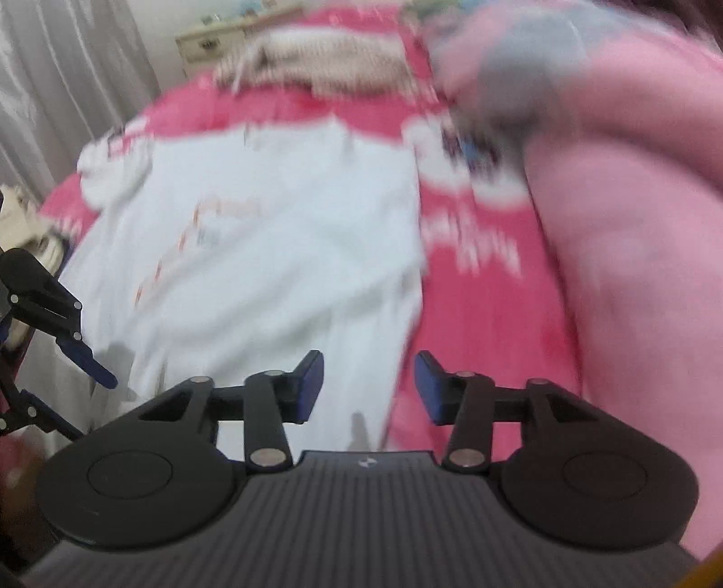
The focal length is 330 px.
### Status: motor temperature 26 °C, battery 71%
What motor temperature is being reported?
The reported motor temperature is 26 °C.

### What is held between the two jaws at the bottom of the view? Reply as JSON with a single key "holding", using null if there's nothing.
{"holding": null}

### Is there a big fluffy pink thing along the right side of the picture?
Yes, a bulky pale pink blanket or cover fills much of the right side.

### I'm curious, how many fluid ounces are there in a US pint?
There are 16 US fluid ounces in a US pint.

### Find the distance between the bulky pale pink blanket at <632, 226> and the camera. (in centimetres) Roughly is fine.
~18cm

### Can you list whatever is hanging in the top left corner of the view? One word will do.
Curtain

